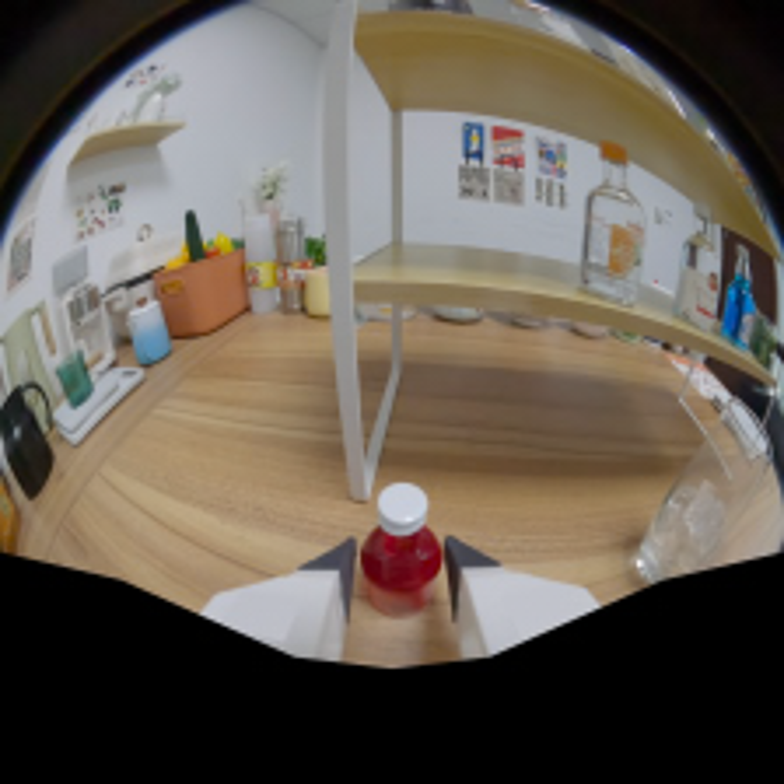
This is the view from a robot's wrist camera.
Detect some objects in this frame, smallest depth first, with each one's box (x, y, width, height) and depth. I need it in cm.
- clear bottle with orange cap: [581, 140, 63, 164], 10.4 cm
- small wooden wall shelf: [354, 245, 420, 140], 14.3 cm
- orange storage basket: [154, 248, 94, 88], 47.0 cm
- yellow plant pot: [304, 266, 25, 52], 52.0 cm

